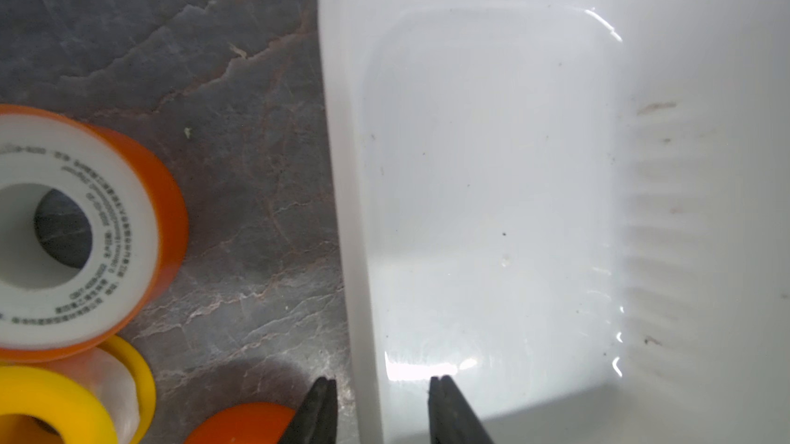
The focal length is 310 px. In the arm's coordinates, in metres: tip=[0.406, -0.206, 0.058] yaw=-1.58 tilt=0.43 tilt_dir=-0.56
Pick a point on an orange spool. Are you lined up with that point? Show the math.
Orange spool: pixel (49, 230)
Spot straight below the gripper: (357, 321)
Error right in the picture ≈ -0.111 m
Error up in the picture ≈ 0.044 m
Picture right, in the arm's axes = (cos(yaw), sin(yaw)) = (cos(-1.58), sin(-1.58)) = (-0.009, -1.000)
Picture up, in the arm's axes = (-sin(yaw), cos(yaw)) = (1.000, -0.009)
Move = error right × picture right + error up × picture up = -0.111 × (-0.009, -1.000) + 0.044 × (1.000, -0.009) = (0.045, 0.111) m
Goal = tip + move = (0.406, -0.206) + (0.045, 0.111) = (0.451, -0.095) m
Length of the move = √(0.045² + 0.111²) = 0.120 m
Lined up (within 0.02 m)? 0.120 ≥ 0.02, so no
